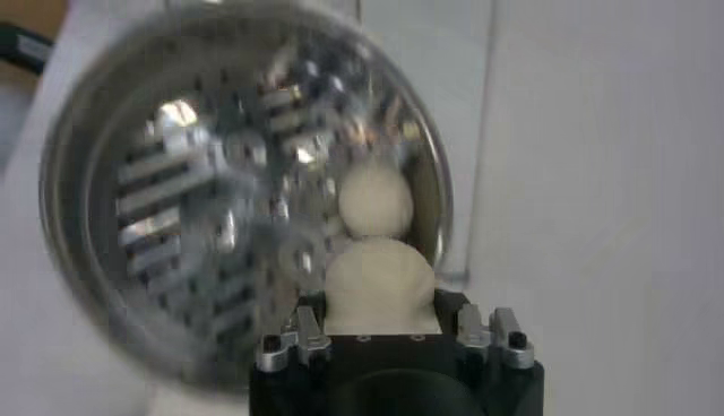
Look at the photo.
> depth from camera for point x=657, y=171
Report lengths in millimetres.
Point x=657, y=171 sits about 482 millimetres away.
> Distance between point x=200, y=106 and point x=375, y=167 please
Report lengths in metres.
approx 0.165 metres
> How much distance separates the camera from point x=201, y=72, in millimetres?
Around 332 millimetres.
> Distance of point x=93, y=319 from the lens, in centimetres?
Roughly 22.6 centimetres.
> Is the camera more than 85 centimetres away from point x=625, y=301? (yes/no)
No.
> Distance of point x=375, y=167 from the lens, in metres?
Point x=375, y=167 sits about 0.350 metres away.
